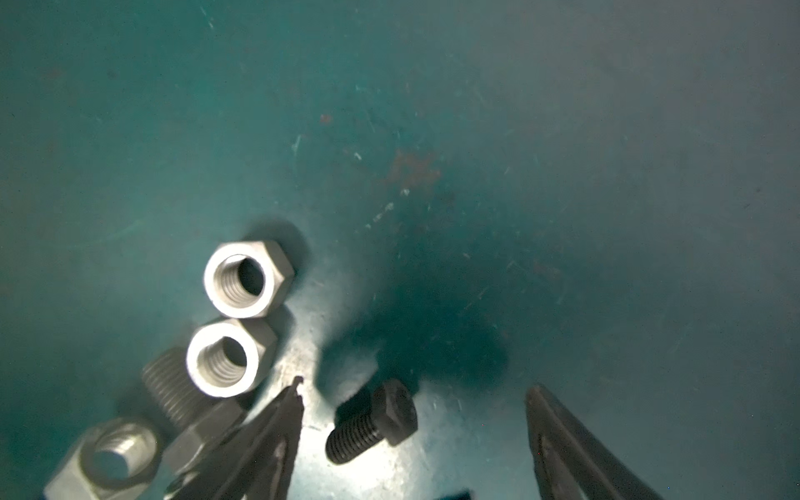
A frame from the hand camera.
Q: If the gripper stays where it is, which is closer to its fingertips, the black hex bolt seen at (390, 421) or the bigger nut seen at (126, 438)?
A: black hex bolt
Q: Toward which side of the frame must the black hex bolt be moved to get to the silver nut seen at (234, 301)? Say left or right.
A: left
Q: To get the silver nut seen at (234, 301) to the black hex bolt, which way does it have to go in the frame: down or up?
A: down
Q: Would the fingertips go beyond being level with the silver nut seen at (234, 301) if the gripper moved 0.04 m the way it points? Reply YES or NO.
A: YES
